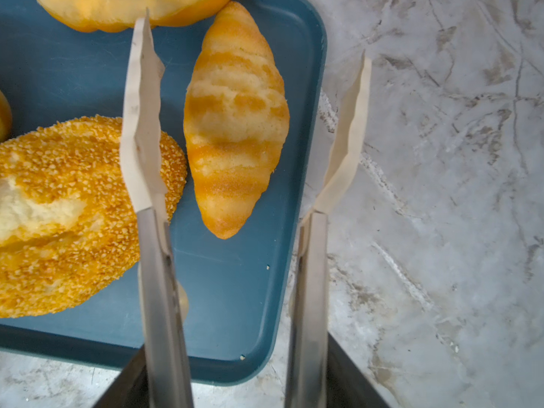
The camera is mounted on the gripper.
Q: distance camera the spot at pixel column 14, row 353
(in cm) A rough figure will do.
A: approximately 17 cm
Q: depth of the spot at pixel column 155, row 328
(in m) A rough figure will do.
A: approximately 0.07 m
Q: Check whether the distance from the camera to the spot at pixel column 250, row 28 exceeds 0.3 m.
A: no
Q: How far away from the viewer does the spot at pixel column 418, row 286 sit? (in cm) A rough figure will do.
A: approximately 22 cm
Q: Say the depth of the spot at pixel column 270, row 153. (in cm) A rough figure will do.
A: approximately 16 cm
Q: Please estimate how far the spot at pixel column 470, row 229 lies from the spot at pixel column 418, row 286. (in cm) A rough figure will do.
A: approximately 6 cm
